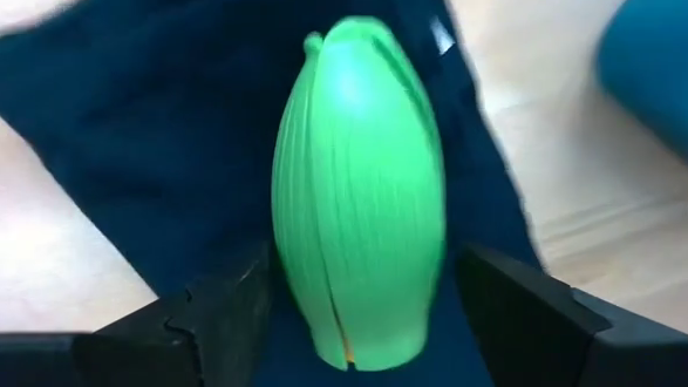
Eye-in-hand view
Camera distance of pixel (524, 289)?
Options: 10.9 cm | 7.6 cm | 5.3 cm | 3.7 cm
7.6 cm

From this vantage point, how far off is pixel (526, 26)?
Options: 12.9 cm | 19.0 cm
12.9 cm

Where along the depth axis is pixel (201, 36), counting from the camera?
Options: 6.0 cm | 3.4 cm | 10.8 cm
10.8 cm

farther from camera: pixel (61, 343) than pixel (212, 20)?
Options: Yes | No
No

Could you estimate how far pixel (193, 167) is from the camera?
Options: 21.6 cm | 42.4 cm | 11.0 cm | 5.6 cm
11.0 cm

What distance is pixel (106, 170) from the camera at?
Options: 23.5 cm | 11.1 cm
11.1 cm

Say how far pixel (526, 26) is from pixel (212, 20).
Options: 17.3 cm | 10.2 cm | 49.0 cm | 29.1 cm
10.2 cm

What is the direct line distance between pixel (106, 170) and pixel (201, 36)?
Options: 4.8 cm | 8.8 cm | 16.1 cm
4.8 cm

